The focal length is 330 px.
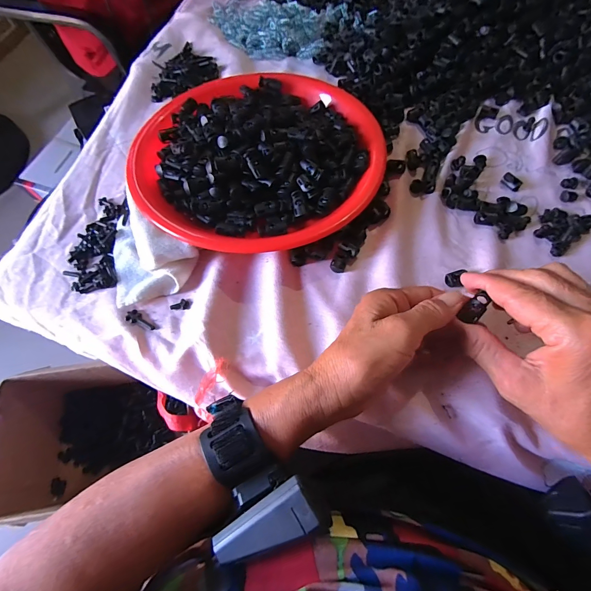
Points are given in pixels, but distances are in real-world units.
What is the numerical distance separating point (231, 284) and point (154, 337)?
0.083 m

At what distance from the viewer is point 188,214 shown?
1.051 ft

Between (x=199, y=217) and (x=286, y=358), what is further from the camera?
(x=199, y=217)

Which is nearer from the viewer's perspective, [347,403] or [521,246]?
[347,403]

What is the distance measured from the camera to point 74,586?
182 millimetres

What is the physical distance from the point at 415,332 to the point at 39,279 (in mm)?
349

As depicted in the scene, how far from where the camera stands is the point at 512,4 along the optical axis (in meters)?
0.383

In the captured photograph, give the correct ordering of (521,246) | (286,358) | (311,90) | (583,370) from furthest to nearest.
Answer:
(311,90)
(521,246)
(286,358)
(583,370)

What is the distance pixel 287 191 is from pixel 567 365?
0.853 feet

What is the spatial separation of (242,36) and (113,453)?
78.6cm

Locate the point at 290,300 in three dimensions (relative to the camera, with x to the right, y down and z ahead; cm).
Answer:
(-0.4, 0.5, 30.3)

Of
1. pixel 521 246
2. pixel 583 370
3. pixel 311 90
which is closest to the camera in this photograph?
pixel 583 370

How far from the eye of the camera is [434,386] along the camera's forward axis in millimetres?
268

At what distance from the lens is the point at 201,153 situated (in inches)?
13.15

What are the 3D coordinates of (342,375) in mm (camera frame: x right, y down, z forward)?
(30, 51, 205)

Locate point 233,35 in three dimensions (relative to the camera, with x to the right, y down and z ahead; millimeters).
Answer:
(-83, -350, 450)

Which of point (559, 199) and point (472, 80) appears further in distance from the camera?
point (472, 80)

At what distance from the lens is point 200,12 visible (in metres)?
0.482

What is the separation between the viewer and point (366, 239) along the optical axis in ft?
1.088

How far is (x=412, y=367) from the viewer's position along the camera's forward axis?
26.8 centimetres

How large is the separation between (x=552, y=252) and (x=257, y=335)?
0.296 m

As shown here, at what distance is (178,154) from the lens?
34.0 cm

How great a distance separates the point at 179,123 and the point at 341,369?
32.8 centimetres
